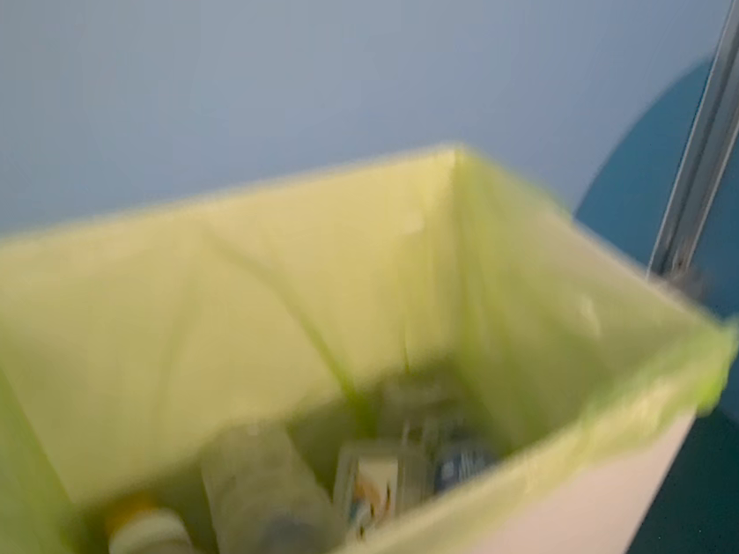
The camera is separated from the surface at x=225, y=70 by 35.6 centimetres.
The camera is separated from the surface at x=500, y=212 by 34.0 centimetres.
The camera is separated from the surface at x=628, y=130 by 54.3 centimetres.
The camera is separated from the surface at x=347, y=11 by 37.2 centimetres.
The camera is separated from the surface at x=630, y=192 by 58.9 centimetres.
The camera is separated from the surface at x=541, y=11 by 43.5 centimetres.
